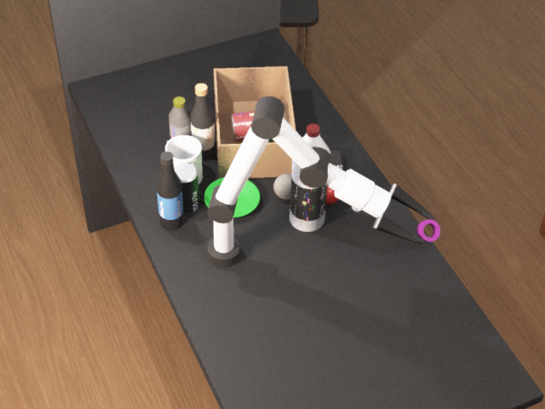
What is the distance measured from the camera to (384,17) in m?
4.160

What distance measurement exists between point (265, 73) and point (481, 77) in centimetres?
143.5

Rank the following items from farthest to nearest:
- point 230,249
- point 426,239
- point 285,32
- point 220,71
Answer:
1. point 285,32
2. point 220,71
3. point 230,249
4. point 426,239

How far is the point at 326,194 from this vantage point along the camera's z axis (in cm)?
246.0

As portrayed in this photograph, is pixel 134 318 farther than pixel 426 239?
Yes

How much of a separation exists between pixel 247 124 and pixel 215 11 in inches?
18.24

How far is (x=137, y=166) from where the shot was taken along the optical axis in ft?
8.695

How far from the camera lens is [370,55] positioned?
3.992 metres

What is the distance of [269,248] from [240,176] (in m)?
0.317

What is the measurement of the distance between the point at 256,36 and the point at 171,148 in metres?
0.607

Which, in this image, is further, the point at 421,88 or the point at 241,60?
the point at 421,88

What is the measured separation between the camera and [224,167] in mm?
2595

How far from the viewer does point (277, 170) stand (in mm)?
2619

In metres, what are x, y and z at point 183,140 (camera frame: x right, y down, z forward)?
(-0.228, -0.165, 2.589)

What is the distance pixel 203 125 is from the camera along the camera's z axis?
2.575m

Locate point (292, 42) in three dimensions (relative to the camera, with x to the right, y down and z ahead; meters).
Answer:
(0.080, -0.649, 4.039)

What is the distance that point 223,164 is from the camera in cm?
258.5
